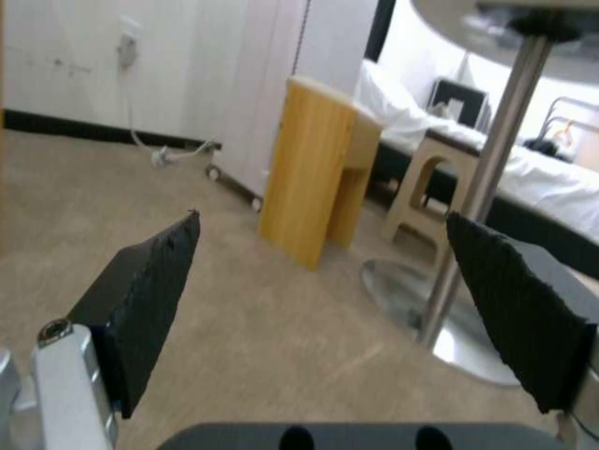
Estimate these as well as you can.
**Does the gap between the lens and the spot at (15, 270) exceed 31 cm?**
Yes.

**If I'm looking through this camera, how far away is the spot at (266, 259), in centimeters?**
90.6 cm.

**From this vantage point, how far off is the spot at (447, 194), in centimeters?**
190.1 cm.

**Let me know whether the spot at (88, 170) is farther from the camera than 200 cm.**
No.

